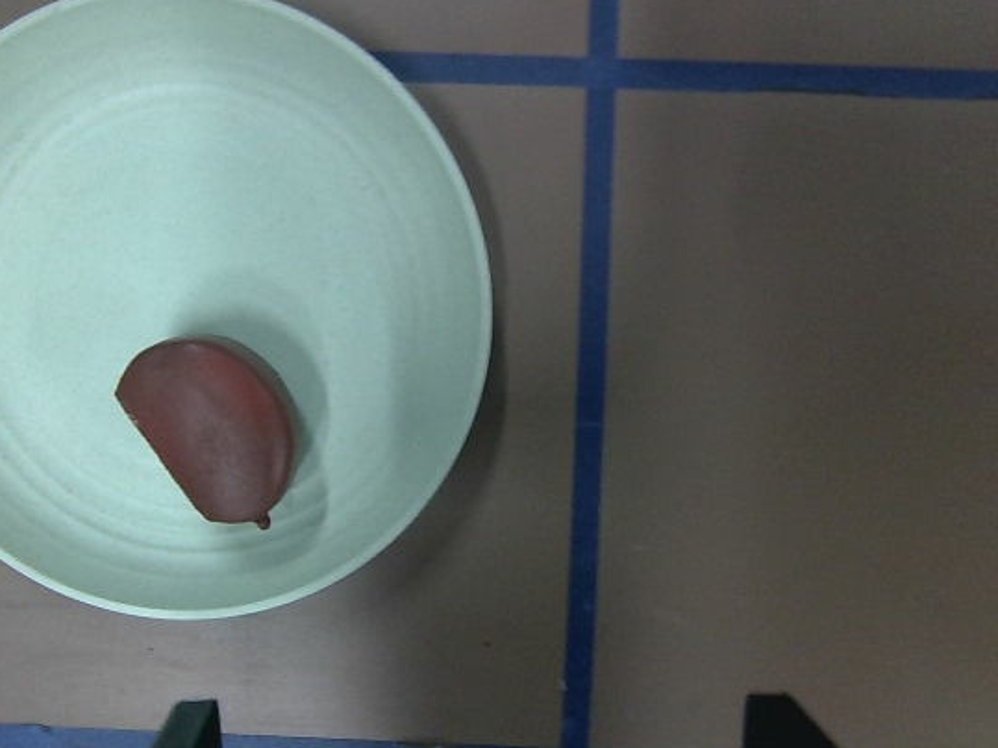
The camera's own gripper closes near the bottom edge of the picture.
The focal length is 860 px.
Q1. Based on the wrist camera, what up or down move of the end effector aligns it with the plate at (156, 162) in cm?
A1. That's 12.6 cm up, gripper frame.

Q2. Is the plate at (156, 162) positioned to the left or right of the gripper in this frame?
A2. The plate at (156, 162)? left.

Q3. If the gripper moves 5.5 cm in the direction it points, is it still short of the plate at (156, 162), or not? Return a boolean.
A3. true

